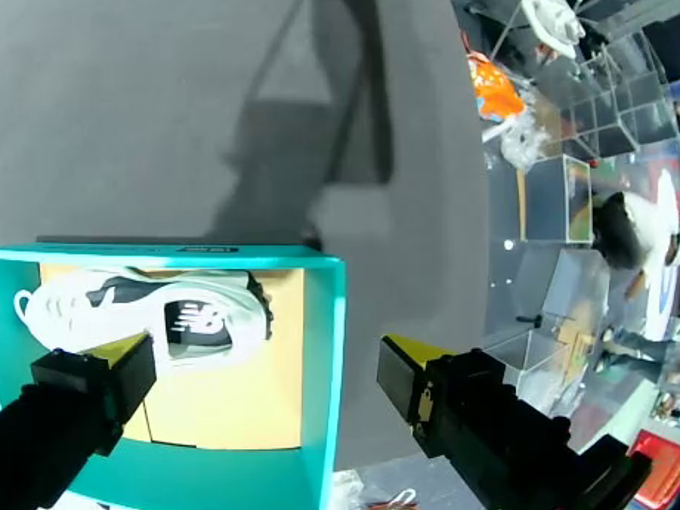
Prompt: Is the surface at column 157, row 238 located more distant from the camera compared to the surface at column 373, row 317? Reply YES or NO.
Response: NO.

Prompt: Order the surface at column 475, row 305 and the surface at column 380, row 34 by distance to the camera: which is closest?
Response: surface at column 380, row 34

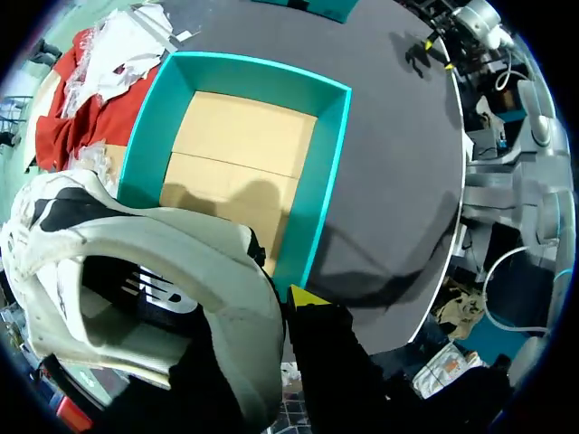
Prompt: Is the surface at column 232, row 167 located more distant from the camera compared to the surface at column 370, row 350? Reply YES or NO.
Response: NO.

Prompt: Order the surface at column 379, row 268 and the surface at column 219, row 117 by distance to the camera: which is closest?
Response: surface at column 219, row 117

